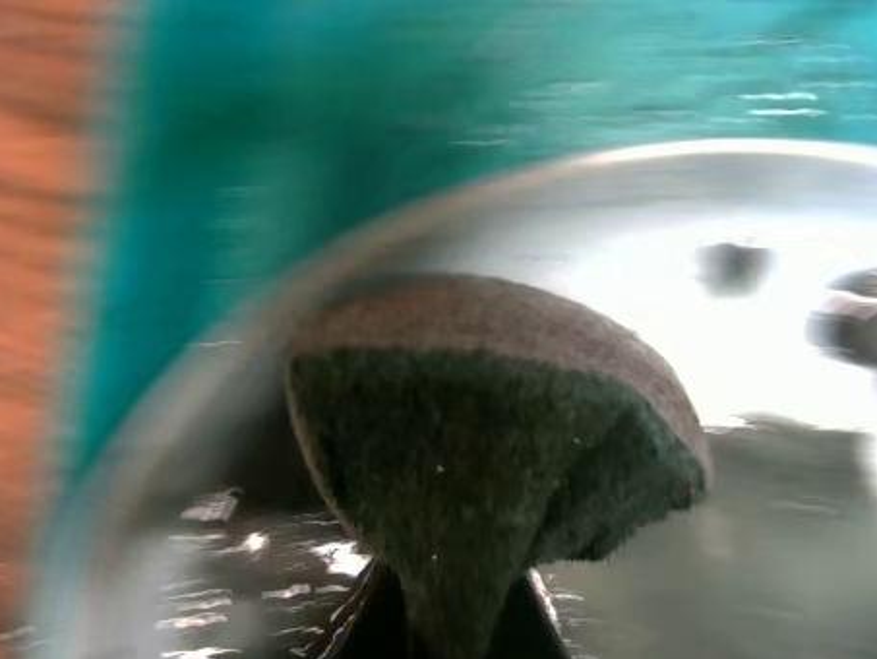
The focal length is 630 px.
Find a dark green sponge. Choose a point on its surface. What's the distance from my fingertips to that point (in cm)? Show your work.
Where the fingertips would meet: at (443, 573), depth ≈ 9.5 cm
Dark green sponge: at (500, 435), depth ≈ 7.1 cm
Ahead = object depth − fingertip depth = 7.1 − 9.5 = -2.4 cm
Right of the fingertips ≈ 0.7 cm
Down from the fingertips ≈ -2.4 cm
Total distance = √(ahead² + right² + down²) = √((-2.4)² + 0.7² + (-2.4)²) = 3.5 cm
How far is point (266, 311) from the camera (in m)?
0.094
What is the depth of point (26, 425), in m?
0.102
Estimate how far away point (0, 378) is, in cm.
10.0
